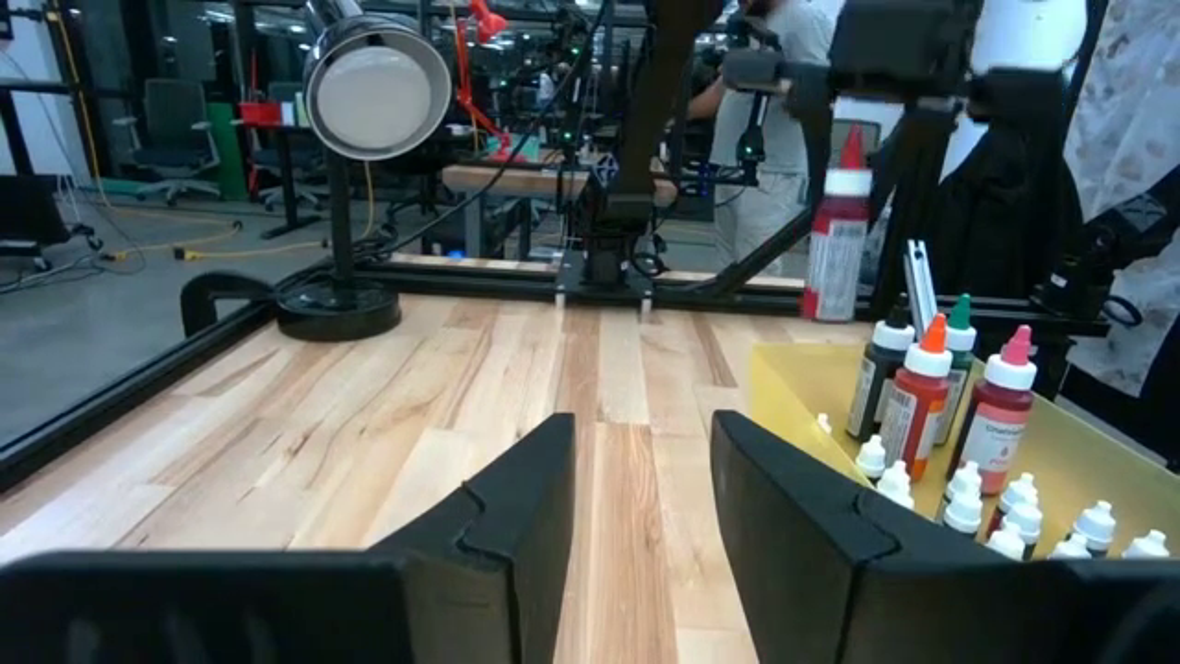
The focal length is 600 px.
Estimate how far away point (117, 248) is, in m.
3.31
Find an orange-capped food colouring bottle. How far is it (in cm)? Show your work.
Pixel: (915, 408)
Edge pixels: (894, 385), (944, 403)
Apparent size = sqrt((944 - 894)^2 + (403 - 385)^2) = 53 px
Actual size: about 3.5 cm
Distance from the camera = focal length * actual size / apparent size = 600 * 3.5 / 53 = 39.6 cm
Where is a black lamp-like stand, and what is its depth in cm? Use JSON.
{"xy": [334, 310], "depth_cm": 60.5}
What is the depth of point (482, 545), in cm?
6.1
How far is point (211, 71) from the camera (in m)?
3.70
